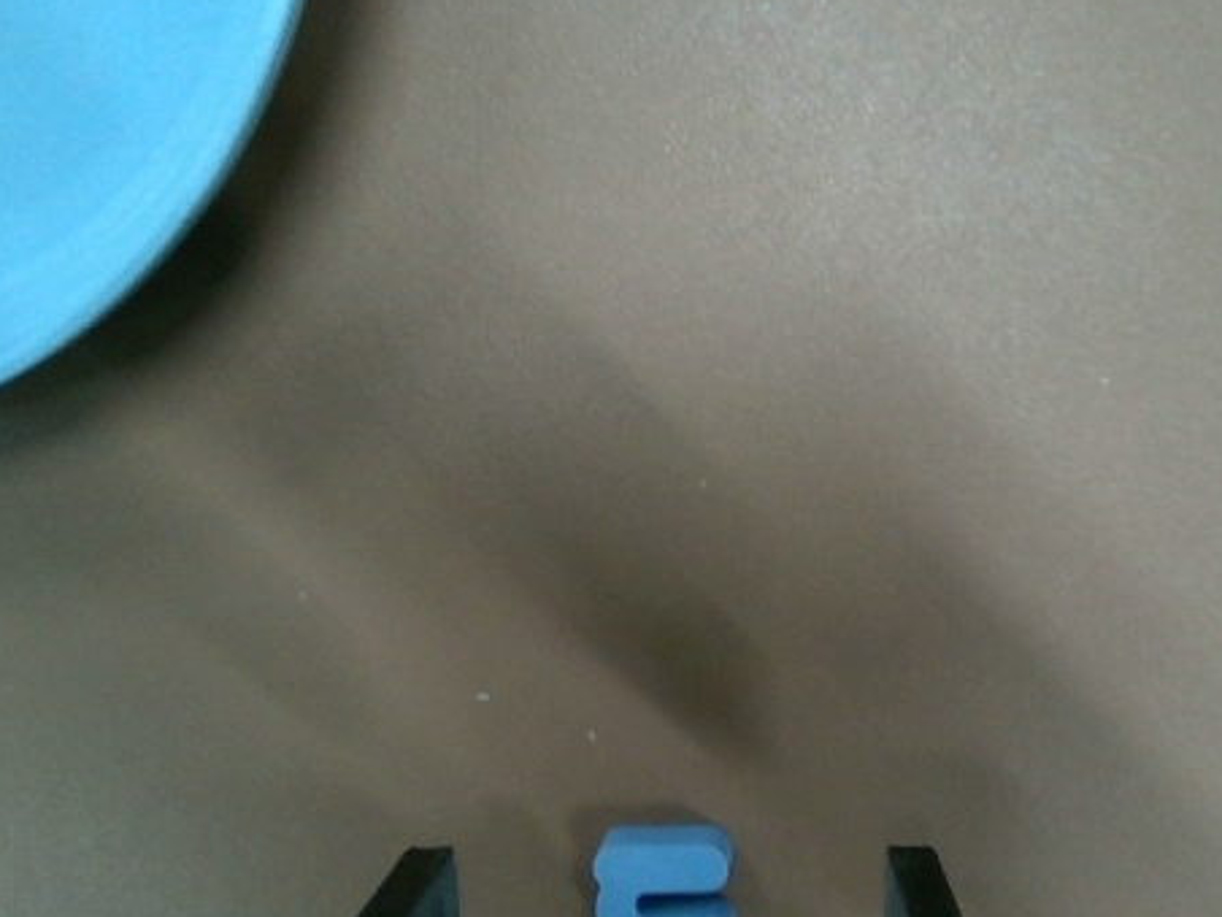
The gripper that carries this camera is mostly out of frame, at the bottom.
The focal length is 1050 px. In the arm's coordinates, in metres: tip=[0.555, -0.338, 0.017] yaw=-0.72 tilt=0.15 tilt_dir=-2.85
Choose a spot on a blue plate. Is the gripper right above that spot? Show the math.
Blue plate: pixel (82, 1)
Going straight down, the gripper lands at: (689, 811)
Error right in the image ≈ -0.092 m
Error up in the image ≈ 0.139 m
Image right, in the arm's axes = (cos(yaw), sin(yaw)) = (cos(-0.72), sin(-0.72)) = (0.752, -0.659)
Image up, in the arm's axes = (-sin(yaw), cos(yaw)) = (0.659, 0.752)
Move = error right · image right + error up · image up = -0.092 · (0.752, -0.659) + 0.139 · (0.659, 0.752) = (0.022, 0.165) m
New position = tip + move = (0.555, -0.338) + (0.022, 0.165) = (0.577, -0.173) m
Distance to move = √(0.022² + 0.165²) = 0.166 m
Lined up (within 0.02 m)? 0.166 ≥ 0.02, so no
